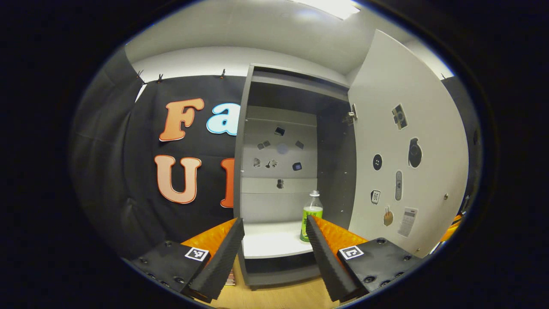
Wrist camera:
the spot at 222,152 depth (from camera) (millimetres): 681
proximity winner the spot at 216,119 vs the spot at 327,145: spot at 327,145
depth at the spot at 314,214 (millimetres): 352
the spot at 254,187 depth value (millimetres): 562
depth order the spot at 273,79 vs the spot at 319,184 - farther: spot at 319,184
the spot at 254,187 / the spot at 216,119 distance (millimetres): 487
